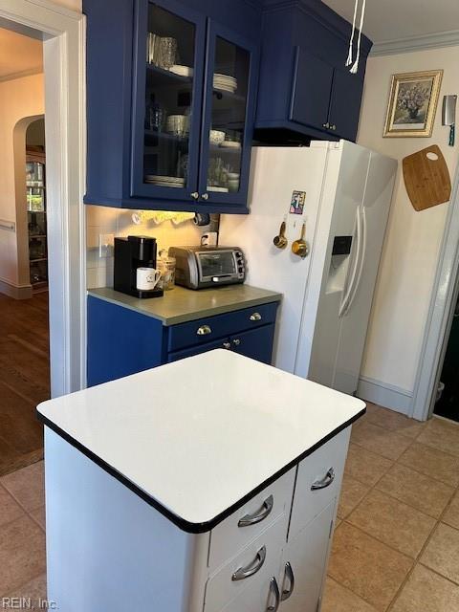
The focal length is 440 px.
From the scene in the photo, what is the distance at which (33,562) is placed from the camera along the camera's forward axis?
1.79 m

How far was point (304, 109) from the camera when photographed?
2.56 m

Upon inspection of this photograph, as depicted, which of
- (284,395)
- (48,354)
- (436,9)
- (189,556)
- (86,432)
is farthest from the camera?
(48,354)

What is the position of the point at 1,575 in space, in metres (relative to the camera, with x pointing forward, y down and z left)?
(1.72, 1.05, 0.89)

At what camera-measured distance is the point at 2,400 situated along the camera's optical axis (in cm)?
297

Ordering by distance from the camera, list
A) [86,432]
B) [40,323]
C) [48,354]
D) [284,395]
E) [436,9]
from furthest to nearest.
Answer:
[40,323] → [48,354] → [436,9] → [284,395] → [86,432]

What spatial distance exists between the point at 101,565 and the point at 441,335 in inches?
107

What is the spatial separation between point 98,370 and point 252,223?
1.31 m

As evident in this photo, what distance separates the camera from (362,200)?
9.04 ft

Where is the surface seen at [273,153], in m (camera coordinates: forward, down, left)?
(2.65, -0.91, -0.27)

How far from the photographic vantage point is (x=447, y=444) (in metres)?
2.98

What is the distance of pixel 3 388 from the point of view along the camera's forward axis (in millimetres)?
3127

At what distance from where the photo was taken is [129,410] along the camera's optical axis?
1.18m

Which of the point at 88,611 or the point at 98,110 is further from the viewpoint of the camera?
the point at 98,110

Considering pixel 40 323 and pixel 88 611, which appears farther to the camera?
pixel 40 323

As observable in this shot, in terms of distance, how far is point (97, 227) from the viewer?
2455 mm

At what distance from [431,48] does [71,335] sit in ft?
9.47

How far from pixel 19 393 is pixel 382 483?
2425 millimetres

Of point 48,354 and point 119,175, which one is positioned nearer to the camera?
point 119,175

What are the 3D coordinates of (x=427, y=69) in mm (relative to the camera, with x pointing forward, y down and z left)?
(2908, -1557, -1305)

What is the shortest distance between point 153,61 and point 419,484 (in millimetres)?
2646

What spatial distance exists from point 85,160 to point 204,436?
1.71 meters

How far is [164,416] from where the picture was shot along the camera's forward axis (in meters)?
1.17
